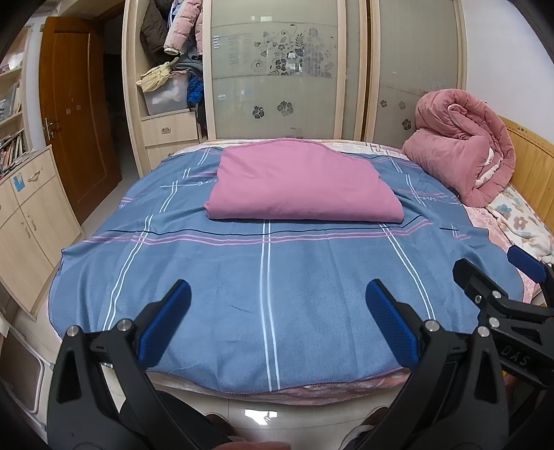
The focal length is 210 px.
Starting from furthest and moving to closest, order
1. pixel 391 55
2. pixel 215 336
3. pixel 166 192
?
pixel 391 55, pixel 166 192, pixel 215 336

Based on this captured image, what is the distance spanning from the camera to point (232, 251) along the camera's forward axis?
1.442 ft

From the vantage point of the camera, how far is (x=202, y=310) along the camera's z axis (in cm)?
32.3

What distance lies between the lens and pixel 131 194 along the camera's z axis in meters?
0.665

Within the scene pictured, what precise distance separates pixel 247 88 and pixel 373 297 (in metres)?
1.270

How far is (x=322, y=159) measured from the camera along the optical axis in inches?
24.49

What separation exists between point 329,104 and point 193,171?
89.5 centimetres

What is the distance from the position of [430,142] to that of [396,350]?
1152 mm

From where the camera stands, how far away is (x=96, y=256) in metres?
0.381

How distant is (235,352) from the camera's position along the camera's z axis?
278mm

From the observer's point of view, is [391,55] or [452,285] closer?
[452,285]

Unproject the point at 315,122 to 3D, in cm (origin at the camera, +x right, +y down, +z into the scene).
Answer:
(23.0, -59.6, 119.4)

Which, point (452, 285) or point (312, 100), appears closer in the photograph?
point (452, 285)

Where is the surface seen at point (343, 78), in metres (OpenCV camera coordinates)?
(0.390, -0.839, 1.018)

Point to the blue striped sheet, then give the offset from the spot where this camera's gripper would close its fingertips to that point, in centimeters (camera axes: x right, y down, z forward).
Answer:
(270, 294), offset (-1.2, 9.6, 22.7)

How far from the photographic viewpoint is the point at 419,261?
410 mm

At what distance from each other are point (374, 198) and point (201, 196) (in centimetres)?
49.7

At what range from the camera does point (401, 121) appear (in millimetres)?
1159
